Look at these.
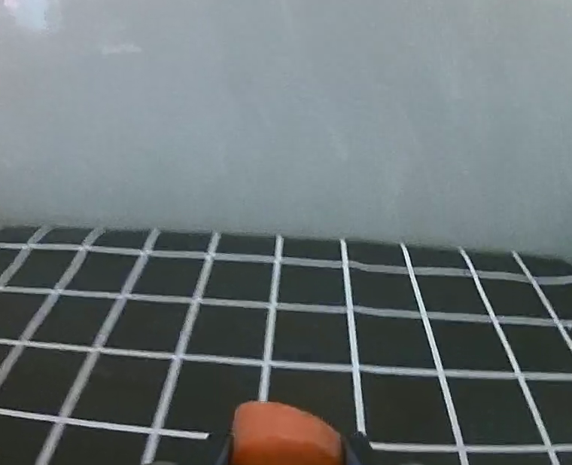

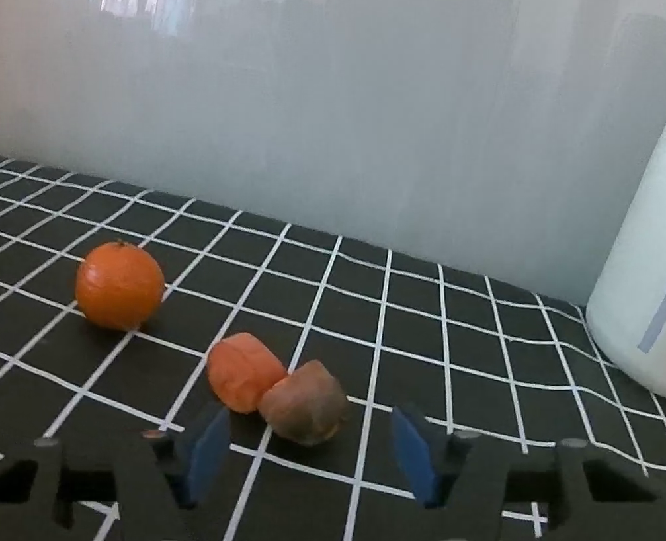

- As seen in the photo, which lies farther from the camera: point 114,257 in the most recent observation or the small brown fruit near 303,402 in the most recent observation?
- Point 114,257 in the most recent observation is the more distant one.
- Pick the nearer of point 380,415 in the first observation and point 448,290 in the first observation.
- Point 380,415 in the first observation is closer to the camera.
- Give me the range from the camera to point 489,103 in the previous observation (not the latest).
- It's 0.328 m away.
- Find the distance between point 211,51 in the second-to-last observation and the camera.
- The depth is 0.328 m.
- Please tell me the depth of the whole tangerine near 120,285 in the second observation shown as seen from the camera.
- The depth is 0.198 m.
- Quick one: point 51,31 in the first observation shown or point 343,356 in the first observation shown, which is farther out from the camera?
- Point 51,31 in the first observation shown is further.
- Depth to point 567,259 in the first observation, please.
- It's roughly 0.335 m from the lens.
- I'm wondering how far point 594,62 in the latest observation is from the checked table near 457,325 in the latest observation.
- Approximately 0.220 m.
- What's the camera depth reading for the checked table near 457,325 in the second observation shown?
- Estimated at 0.289 m.
